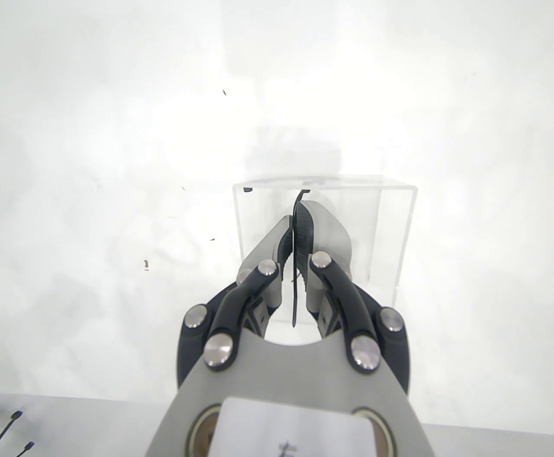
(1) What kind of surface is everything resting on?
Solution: It is a plain, bright white surface with a few small dark specks on it.
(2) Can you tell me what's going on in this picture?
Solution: A grey and black two-fingered gripper holds a thin dark piece over a clear, box-like object on a white surface.
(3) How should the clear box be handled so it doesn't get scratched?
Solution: Gently, with clean, soft contact
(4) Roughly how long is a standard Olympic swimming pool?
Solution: 50 metres
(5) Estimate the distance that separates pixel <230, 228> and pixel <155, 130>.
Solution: roughly 88 mm
